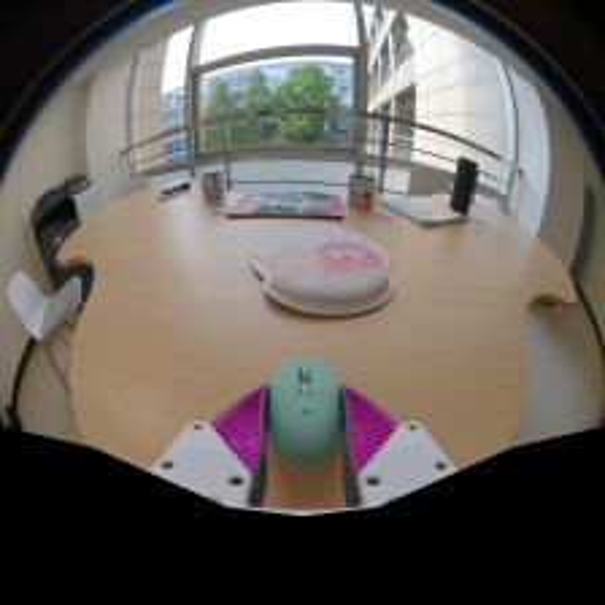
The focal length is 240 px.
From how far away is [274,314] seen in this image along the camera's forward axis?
0.29 m

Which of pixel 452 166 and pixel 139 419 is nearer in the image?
pixel 139 419

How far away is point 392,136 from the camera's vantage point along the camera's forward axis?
1425 millimetres

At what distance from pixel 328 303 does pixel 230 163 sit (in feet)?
6.80

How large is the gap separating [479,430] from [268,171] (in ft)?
7.03

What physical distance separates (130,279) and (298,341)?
33.3 cm

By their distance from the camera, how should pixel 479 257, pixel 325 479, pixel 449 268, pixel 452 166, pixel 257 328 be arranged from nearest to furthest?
1. pixel 325 479
2. pixel 257 328
3. pixel 449 268
4. pixel 479 257
5. pixel 452 166

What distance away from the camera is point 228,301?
0.30 m

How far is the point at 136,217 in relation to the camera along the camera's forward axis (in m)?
0.62

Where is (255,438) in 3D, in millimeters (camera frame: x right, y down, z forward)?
(-21, 61, 91)

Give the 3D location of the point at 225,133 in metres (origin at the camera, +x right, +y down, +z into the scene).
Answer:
(-0.672, -1.458, 1.578)

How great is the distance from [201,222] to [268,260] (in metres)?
0.28

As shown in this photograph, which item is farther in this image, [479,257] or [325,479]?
[479,257]

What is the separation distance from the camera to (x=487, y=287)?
0.34m

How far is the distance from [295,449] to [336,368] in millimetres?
119

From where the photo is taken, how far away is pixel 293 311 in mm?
289

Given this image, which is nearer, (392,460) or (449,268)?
(392,460)

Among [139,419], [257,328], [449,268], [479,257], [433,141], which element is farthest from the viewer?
[433,141]

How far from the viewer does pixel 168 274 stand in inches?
13.95

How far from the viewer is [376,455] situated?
78 millimetres

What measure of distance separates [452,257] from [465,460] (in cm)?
39.0

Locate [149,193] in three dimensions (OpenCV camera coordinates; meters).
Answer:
(-0.773, -0.548, 0.908)

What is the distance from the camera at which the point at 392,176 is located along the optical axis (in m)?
1.67
